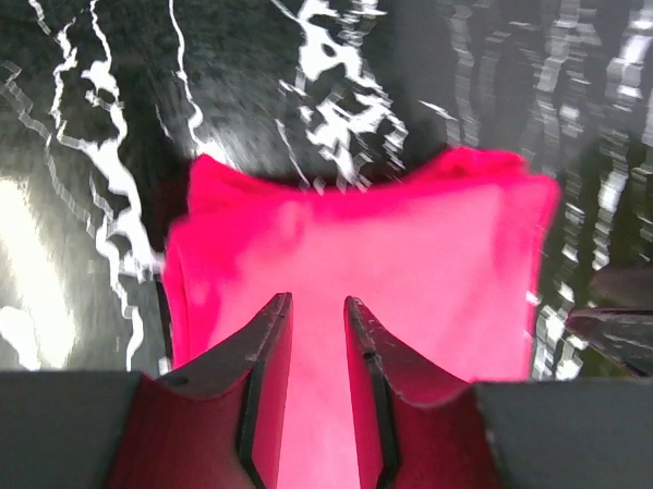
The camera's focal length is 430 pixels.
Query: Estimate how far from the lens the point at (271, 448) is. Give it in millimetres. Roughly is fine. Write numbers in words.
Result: One hundred one millimetres.
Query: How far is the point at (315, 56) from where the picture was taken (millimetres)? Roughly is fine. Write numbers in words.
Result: One hundred eighty-five millimetres.
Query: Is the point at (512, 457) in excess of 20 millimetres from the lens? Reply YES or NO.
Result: YES.
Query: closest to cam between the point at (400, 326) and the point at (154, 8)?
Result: The point at (154, 8).
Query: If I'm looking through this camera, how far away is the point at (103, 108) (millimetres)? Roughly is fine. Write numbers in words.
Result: One hundred fifty-eight millimetres.
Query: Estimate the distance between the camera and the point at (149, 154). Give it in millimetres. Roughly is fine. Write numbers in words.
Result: One hundred seventy millimetres.
